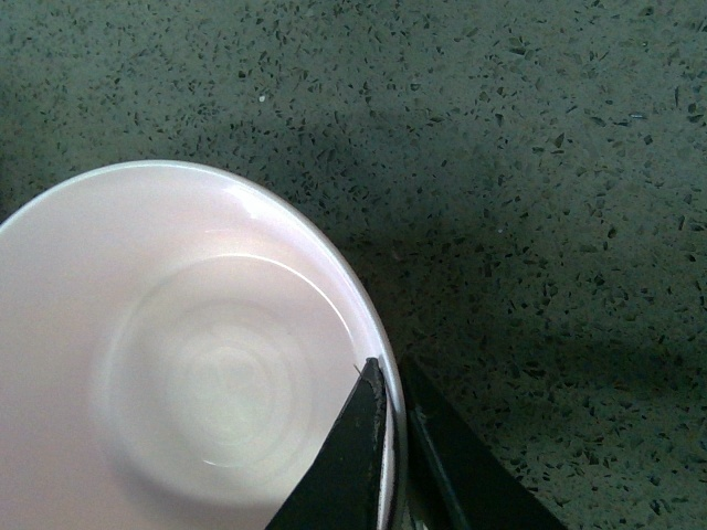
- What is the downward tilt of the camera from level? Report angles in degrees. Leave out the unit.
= 74
